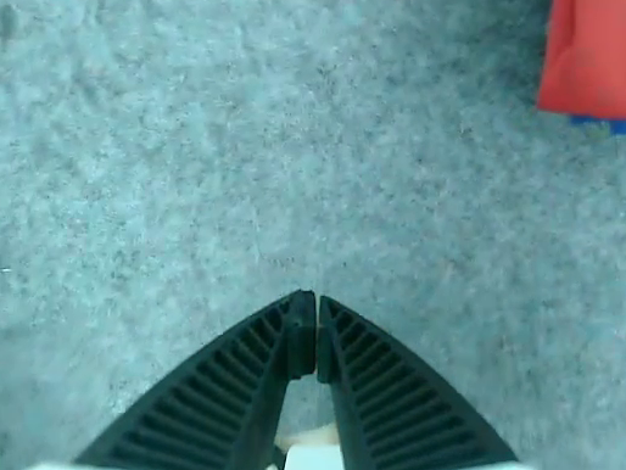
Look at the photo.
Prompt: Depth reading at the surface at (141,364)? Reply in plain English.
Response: It's roughly 0.249 metres from the lens.

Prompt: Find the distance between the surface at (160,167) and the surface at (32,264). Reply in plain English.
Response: 0.072 metres

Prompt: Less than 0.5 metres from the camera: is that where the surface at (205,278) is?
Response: Yes

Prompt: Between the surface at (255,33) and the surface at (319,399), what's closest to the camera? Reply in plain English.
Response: Looks like the surface at (255,33).

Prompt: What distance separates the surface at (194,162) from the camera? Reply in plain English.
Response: It's roughly 0.224 metres from the lens.

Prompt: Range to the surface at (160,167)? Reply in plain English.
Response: Estimated at 0.226 metres.

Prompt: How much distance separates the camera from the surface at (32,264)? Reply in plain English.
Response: 0.242 metres from the camera.

